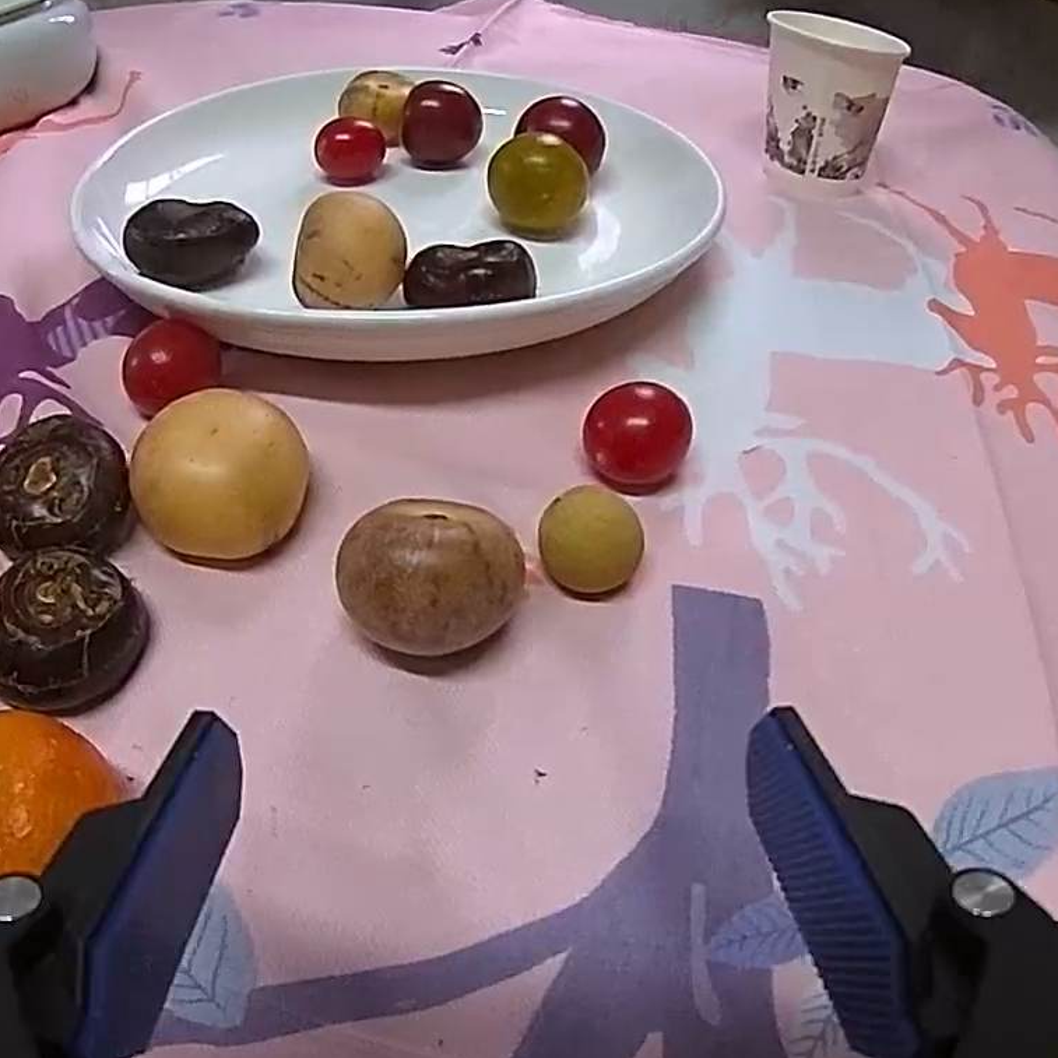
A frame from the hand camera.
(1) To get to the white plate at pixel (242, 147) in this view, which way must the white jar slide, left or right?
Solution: right
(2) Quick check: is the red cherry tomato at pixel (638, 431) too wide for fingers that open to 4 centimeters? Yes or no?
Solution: No
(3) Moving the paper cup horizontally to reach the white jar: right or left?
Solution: left
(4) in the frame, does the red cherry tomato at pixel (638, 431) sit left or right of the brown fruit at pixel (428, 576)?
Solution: right
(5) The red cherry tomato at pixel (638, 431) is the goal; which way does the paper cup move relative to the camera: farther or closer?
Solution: closer
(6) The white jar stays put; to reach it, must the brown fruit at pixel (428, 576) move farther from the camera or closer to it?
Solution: farther
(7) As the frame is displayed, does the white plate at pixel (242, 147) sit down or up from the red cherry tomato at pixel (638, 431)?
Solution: up
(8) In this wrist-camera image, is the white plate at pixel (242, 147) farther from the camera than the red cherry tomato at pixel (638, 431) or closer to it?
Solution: farther
